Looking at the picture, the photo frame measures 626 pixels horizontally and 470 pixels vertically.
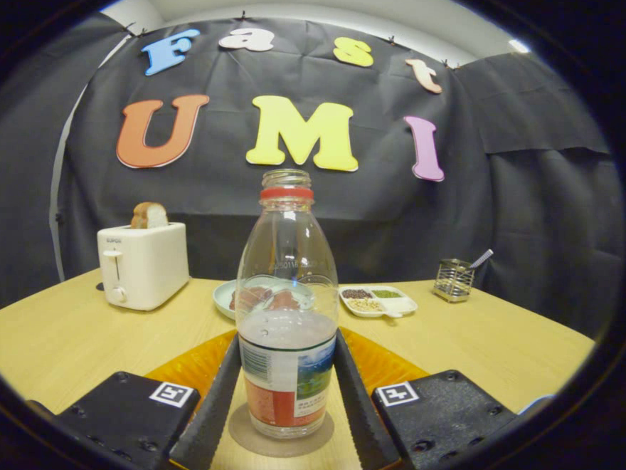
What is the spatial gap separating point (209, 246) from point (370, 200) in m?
0.52

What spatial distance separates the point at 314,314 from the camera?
10.2 cm

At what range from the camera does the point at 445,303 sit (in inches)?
19.55

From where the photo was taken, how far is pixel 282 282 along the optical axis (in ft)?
0.33

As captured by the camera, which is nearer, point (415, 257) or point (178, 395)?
point (178, 395)

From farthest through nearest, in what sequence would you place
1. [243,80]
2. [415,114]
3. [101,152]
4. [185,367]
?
[415,114] > [243,80] > [101,152] > [185,367]

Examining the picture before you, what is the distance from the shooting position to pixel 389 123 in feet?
2.50

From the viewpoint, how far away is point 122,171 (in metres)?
0.51

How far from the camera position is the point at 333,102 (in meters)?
0.71

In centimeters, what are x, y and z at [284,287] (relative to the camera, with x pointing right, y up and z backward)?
(-1.2, -2.6, -10.0)

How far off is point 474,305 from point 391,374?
1.867 ft

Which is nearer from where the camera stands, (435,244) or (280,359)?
(280,359)

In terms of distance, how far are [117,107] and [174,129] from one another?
0.32 metres

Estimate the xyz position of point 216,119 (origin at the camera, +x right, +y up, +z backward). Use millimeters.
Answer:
(-285, 416, -598)

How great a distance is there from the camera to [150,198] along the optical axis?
54.2 centimetres

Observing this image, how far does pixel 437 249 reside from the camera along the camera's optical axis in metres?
0.83

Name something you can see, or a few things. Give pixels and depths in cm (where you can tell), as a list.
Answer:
- white divided dish [378,301]: 47.9 cm
- round brownish coaster [250,441]
- white toaster [143,264]: 31.1 cm
- orange ribbed mat [187,367]: 8.3 cm
- wire holder [454,280]
- clear bottle [287,264]

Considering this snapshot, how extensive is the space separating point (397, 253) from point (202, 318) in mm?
654
